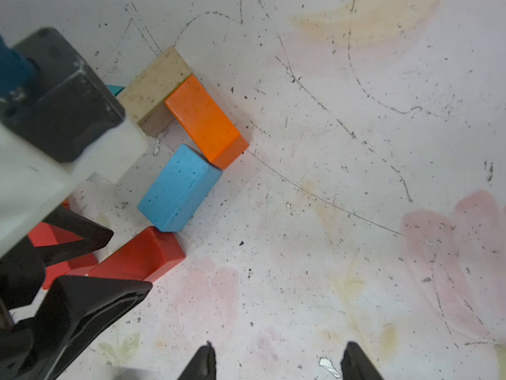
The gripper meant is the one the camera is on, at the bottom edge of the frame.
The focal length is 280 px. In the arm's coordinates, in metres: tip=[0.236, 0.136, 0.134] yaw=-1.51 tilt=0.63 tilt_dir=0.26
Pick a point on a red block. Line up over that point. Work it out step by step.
Red block: pixel (152, 253)
Going straight down, the gripper lands at: (299, 299)
Gap right in the picture ≈ -0.105 m
Gap up in the picture ≈ 0.030 m
Picture right, in the arm's axes = (cos(yaw), sin(yaw)) = (cos(-1.51), sin(-1.51)) = (0.061, -0.998)
Picture up, in the arm's axes = (-sin(yaw), cos(yaw)) = (0.998, 0.061)
Move = gap right × picture right + gap up × picture up = -0.105 × (0.061, -0.998) + 0.030 × (0.998, 0.061) = (0.024, 0.107) m
Target = tip + move = (0.236, 0.136) + (0.024, 0.107) = (0.260, 0.243) m
Distance to move = √(0.024² + 0.107²) = 0.110 m
Lined up before moving (within 0.02 m)? 0.110 ≥ 0.02, so no
